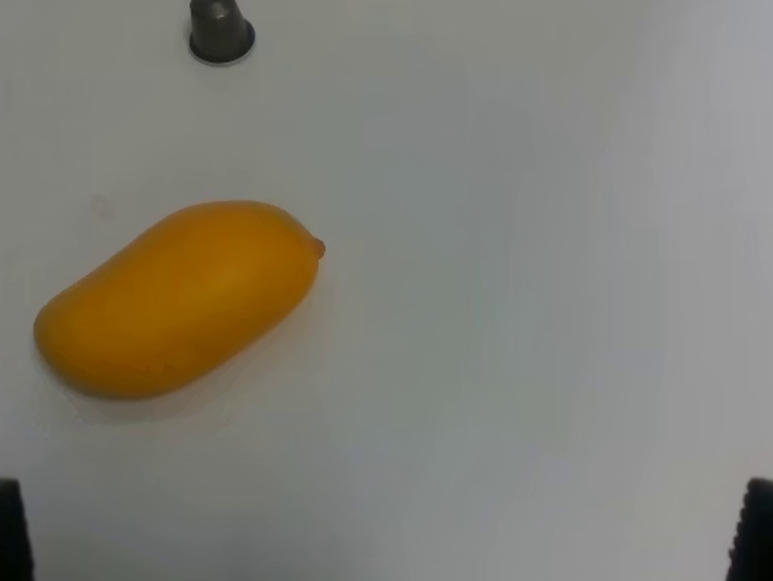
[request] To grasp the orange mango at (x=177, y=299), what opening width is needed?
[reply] About 6.3 centimetres
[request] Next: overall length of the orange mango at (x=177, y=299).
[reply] About 11.7 centimetres
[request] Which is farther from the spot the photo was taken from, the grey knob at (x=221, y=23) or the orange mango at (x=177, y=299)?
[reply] The grey knob
